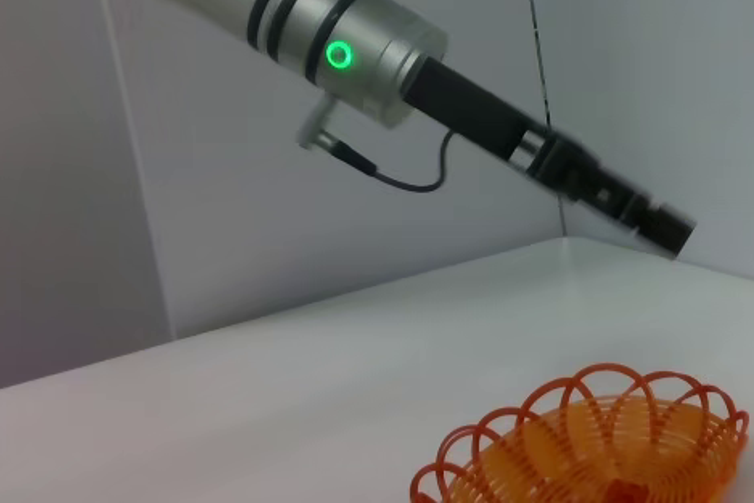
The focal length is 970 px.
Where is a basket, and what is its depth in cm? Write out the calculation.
Position in the image: (635, 445)
Edge pixels: (452, 433), (746, 433)
Size in pixels = 746 - 452 = 294 px
Physical size ≈ 14.5 cm
Depth = focal length × physical size / size in pixels = 970 × 14.5 / 294 = 47.8 cm
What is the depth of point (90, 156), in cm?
84.8
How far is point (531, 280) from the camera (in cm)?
88.5
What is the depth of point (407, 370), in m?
0.691
